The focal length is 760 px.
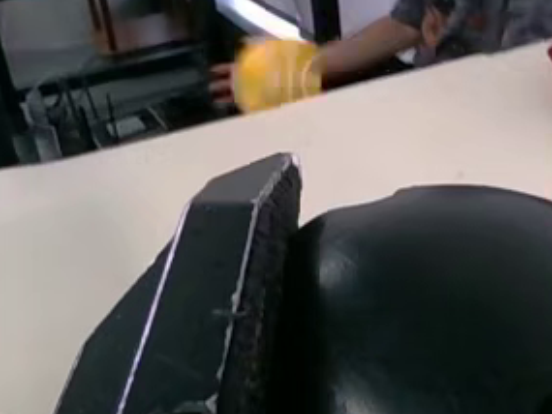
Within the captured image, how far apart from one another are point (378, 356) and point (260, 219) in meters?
0.018

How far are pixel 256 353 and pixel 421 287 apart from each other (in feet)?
0.055

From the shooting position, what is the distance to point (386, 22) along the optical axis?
145.4cm

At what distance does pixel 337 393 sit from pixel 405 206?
0.077ft

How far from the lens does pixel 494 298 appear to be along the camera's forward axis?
7.1 centimetres

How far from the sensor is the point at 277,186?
0.283 ft

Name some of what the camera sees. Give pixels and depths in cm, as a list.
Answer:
- black handle (427, 345): 7.0 cm

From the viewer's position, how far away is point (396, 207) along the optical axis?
0.085 metres

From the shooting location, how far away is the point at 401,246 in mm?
78

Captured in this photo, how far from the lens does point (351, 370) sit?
7.1 cm

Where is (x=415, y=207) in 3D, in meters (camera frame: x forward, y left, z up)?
(0.083, -0.016, 0.000)

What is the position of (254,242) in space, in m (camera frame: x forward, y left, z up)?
(0.075, 0.002, -0.003)

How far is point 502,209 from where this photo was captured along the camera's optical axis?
8.1cm

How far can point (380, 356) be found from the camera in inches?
2.78
